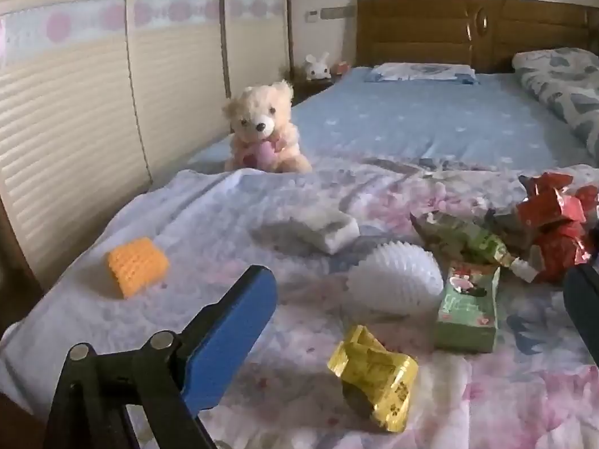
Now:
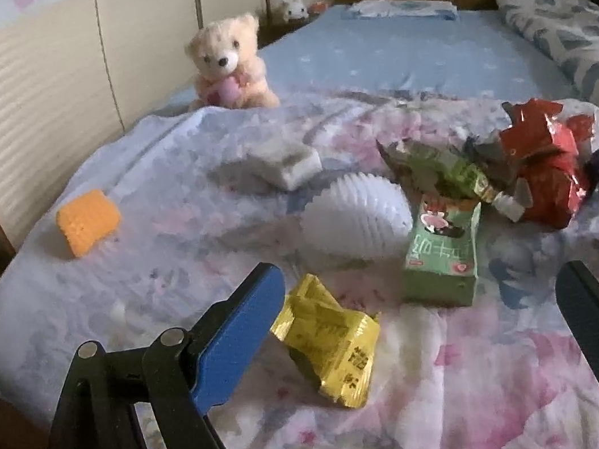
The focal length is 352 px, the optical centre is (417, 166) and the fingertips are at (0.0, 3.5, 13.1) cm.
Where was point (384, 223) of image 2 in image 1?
[419, 284]
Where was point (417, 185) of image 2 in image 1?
[445, 251]
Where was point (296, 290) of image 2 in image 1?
[349, 337]
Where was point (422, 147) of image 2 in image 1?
[449, 219]
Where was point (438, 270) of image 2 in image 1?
[465, 322]
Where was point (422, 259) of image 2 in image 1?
[451, 314]
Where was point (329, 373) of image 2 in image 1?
[380, 401]
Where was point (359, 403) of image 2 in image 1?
[399, 429]
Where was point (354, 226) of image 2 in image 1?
[394, 287]
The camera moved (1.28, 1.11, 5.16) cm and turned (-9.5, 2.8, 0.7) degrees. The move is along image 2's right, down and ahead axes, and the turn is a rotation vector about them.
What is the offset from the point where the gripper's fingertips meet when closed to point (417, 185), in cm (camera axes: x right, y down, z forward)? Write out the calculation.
Same point in image 1: (445, 251)
Lens distortion: too large to triangulate
Depth ≈ 32.7 cm
Right of the camera = (x − centre x) × depth ÷ focal length = (417 − 417) × 32.7 ÷ 352 = 0.0 cm
Down from the camera = (y − centre y) × depth ÷ focal length = (185 − 166) × 32.7 ÷ 352 = 1.8 cm
From the fingertips = (right, down, depth) − fingertips = (0.0, 1.8, 32.7) − (0.0, 3.5, 13.1) = (0.0, -1.7, 19.6) cm
If I closed now, would that point be between the fingertips? no
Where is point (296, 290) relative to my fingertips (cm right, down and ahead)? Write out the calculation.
Same point in image 1: (349, 337)
Lens distortion: too large to triangulate
Depth ≈ 18.9 cm
Right of the camera ≈ -7.1 cm
Down from the camera ≈ 7.3 cm
From the fingertips = (right, down, depth) − fingertips = (-7.1, 7.3, 18.9) − (0.0, 3.5, 13.1) = (-7.1, 3.8, 5.8) cm
If I closed now, would that point be between the fingertips? no
